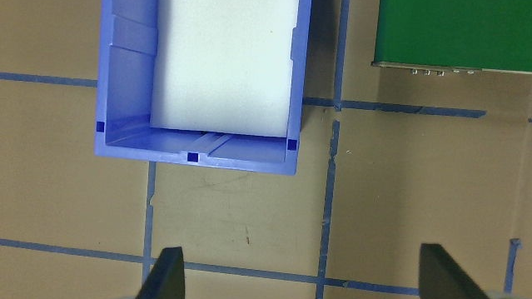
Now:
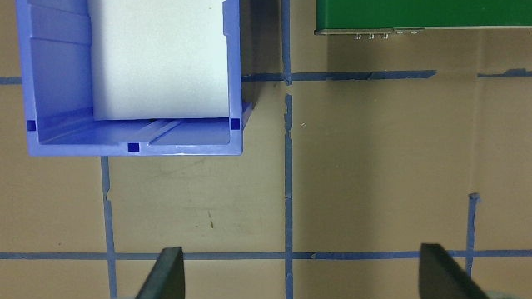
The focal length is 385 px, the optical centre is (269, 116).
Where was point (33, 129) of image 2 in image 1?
[101, 130]
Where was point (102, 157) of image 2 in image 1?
[151, 163]
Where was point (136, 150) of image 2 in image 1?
[195, 160]
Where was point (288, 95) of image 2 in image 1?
[336, 121]
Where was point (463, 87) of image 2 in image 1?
[513, 130]
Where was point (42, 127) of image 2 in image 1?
[109, 129]
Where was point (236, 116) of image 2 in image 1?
[294, 137]
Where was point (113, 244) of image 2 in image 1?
[150, 249]
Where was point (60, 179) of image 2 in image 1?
[108, 180]
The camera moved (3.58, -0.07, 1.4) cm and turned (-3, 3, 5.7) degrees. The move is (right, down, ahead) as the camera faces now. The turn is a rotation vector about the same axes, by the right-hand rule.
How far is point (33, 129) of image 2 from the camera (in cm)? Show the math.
Same point in image 1: (101, 130)
Lens distortion: small
Corrected for the turn = (101, 130) rotated by (3, -3, -5.7) degrees = (78, 128)
Disparity in x = 78 - 33 = 45 px
Pixels from centre = 78 - 269 = -191 px
Depth = (focal length * move right - pixels from centre * move ahead) / disparity = (385 * 3.58 - (-191) * 1.4) / 45 = (1378.3 - (-267.4)) / 45 = 1645.7 / 45 = 36.6 cm
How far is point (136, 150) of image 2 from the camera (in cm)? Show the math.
Same point in image 1: (195, 160)
Lens distortion: small
Corrected for the turn = (195, 160) rotated by (3, -3, -5.7) degrees = (178, 148)
Disparity in x = 178 - 136 = 42 px
Pixels from centre = 178 - 269 = -91 px
Depth = (focal length * move right - pixels from centre * move ahead) / disparity = (385 * 3.58 - (-91) * 1.4) / 42 = (1378.3 - (-127.4)) / 42 = 1505.7 / 42 = 35.9 cm
